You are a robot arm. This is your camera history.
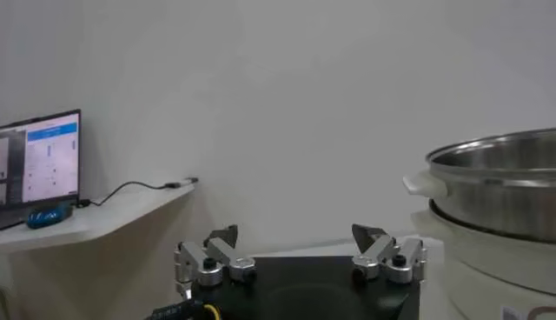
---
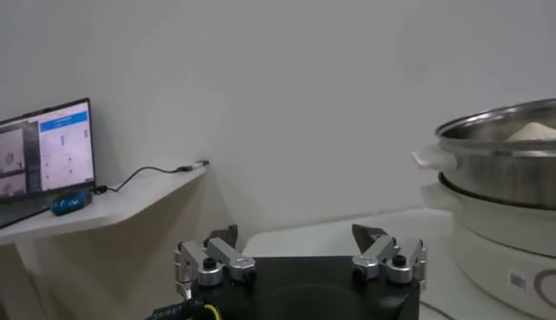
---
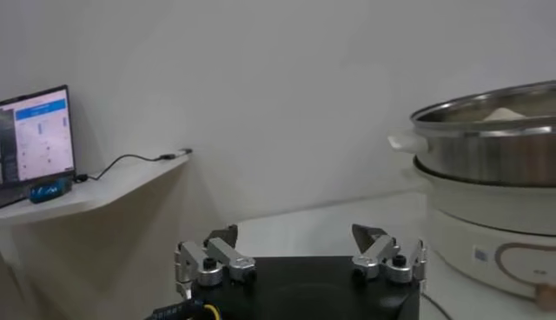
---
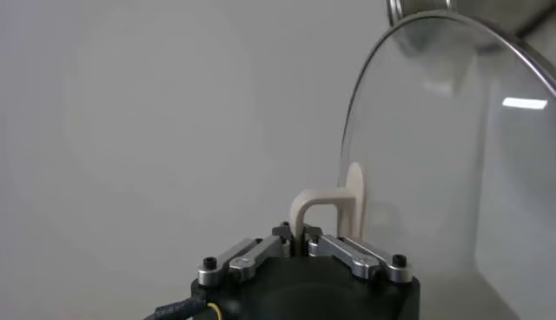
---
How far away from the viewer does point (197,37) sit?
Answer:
59.2 cm.
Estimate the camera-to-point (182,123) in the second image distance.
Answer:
75.3 cm.
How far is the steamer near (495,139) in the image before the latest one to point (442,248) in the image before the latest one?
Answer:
18.9 cm.
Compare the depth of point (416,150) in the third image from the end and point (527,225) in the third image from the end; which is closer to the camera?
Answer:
Point (527,225) in the third image from the end.
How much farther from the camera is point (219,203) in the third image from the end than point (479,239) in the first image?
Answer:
45.7 cm.
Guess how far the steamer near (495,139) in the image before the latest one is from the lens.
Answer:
29.9 cm.
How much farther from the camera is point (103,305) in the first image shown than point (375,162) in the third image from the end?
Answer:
15.0 cm.
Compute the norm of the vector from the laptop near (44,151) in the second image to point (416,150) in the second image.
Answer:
97.3 cm.
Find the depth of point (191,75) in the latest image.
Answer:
61.4 cm.
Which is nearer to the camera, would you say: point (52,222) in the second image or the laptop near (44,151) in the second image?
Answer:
Point (52,222) in the second image.
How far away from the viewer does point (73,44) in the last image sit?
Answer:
64.0 cm.
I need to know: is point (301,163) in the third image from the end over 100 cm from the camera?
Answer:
No.
